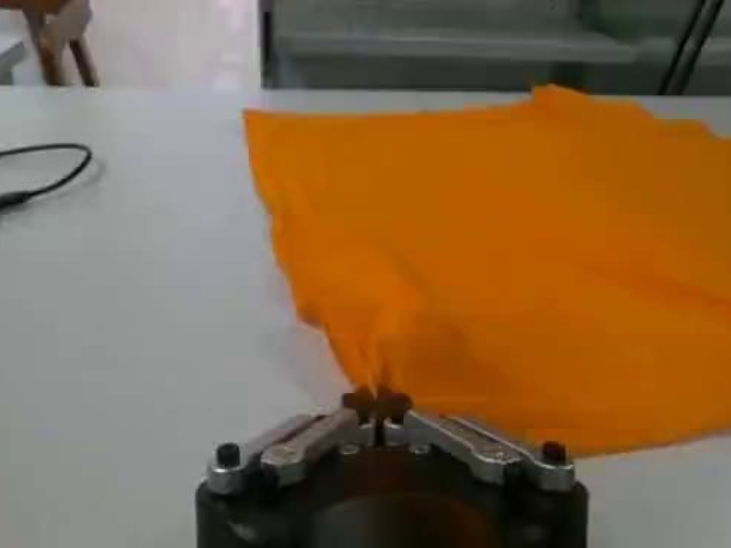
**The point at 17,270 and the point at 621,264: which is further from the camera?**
The point at 621,264.

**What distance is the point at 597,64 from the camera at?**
142.6 cm.

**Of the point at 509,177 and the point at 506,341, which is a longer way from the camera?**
The point at 509,177.

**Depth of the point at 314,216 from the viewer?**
37.1 cm.

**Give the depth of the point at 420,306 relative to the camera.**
28.8 cm.

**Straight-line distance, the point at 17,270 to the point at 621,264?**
40.4 cm.

